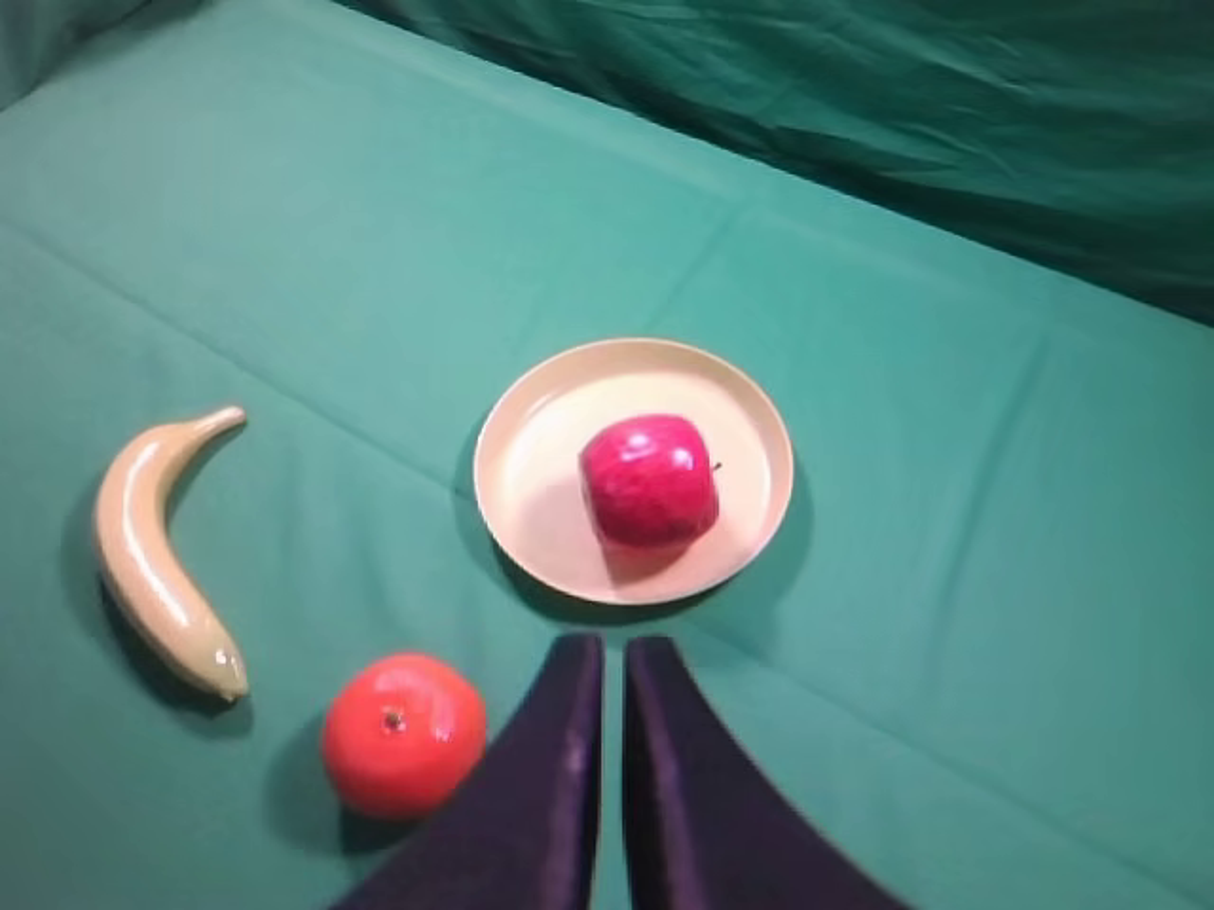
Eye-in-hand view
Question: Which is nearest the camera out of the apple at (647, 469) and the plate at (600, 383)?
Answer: The apple.

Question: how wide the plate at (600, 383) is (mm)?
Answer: Approximately 184 mm.

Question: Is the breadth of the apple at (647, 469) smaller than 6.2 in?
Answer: Yes.

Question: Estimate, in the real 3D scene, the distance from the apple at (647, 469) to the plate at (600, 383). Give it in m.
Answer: Approximately 0.134 m.

